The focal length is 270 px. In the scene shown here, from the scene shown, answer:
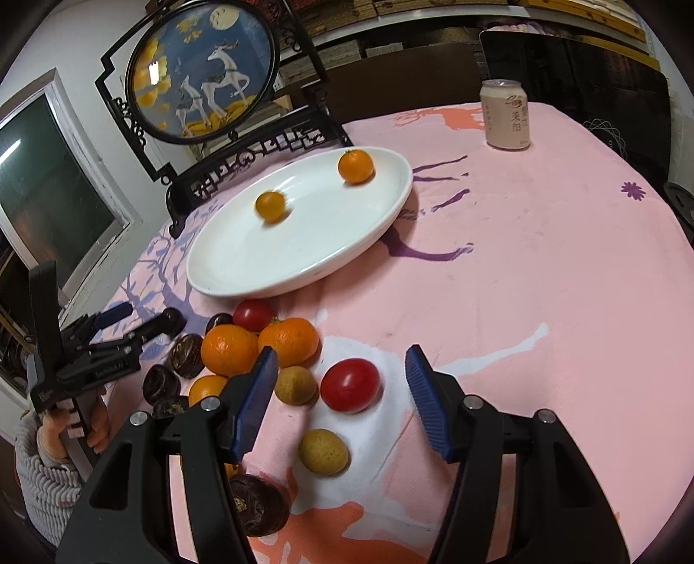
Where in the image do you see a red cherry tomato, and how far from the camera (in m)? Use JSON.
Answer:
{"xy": [254, 315], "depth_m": 0.188}

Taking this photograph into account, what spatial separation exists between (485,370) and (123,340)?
0.846ft

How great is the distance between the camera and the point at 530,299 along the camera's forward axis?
0.139 metres

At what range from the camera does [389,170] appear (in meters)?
0.267

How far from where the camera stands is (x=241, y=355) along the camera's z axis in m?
0.155

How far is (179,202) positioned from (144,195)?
946 millimetres

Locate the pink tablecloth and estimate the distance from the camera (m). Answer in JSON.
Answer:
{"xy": [542, 269], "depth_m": 0.147}

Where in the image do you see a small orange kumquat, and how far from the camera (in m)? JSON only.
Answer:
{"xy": [207, 388], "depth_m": 0.143}

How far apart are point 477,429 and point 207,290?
20.4 cm

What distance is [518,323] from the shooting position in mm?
133

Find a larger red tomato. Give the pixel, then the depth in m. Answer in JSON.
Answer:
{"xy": [351, 385], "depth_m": 0.126}

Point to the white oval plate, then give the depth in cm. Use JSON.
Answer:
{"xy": [243, 278], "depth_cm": 24.7}

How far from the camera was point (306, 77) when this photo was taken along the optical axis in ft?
3.058

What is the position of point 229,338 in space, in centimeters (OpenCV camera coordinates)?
(-7.3, 3.5, 15.8)

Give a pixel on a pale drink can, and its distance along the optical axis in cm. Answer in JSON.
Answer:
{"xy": [505, 115], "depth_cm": 22.9}

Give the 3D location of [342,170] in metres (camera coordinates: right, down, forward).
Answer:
(-0.001, -0.129, 0.288)

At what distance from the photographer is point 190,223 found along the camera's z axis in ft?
1.536

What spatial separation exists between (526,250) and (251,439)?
7.94 inches

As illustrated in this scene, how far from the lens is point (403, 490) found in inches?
3.87

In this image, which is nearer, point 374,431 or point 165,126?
point 374,431

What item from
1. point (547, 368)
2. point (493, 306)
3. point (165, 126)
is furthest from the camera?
point (165, 126)

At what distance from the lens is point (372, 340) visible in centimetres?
16.6

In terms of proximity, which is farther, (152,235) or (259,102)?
(152,235)
